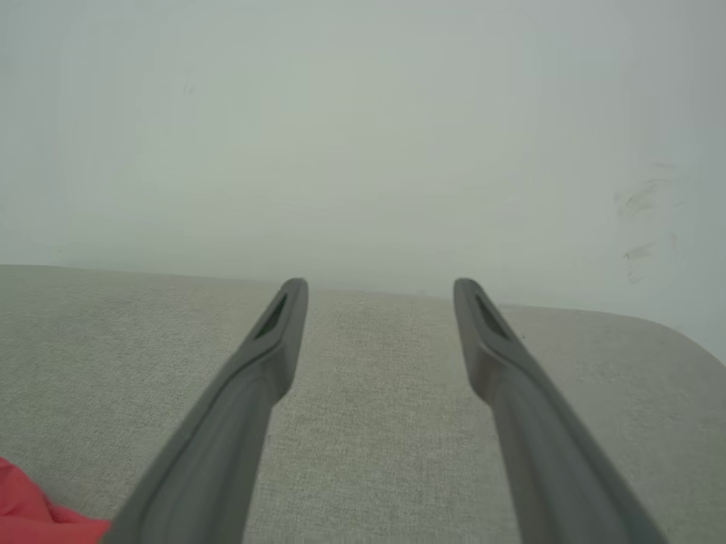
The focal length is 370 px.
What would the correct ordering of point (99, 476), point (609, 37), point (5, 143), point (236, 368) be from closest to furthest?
1. point (236, 368)
2. point (99, 476)
3. point (609, 37)
4. point (5, 143)

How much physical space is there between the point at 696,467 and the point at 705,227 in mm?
486

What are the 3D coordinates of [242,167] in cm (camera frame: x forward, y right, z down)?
(65.0, -20.9, -18.3)

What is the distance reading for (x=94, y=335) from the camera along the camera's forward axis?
383mm

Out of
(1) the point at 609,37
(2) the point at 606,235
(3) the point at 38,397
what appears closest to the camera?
(3) the point at 38,397

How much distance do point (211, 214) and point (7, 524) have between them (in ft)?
1.861

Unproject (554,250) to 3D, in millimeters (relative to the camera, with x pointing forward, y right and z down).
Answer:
(619, 326, -37)

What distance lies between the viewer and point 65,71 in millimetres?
633

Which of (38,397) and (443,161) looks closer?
(38,397)

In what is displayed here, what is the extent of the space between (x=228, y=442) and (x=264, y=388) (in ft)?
0.047

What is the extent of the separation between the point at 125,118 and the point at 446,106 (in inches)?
21.64

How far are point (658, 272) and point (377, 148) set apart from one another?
51.8 centimetres

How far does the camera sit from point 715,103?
49.4 cm

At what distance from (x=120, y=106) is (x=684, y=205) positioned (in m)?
0.950

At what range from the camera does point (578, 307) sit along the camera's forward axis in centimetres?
65.2

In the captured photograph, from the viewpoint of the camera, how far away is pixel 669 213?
56.3cm

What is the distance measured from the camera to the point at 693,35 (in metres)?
0.469

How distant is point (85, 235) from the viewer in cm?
76.9

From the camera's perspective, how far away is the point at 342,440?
0.884 ft

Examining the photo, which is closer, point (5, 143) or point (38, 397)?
point (38, 397)

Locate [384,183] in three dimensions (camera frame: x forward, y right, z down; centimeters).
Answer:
(62.1, 3.6, -15.0)

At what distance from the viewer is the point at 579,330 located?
0.423 meters

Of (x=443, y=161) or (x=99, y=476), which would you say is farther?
(x=443, y=161)
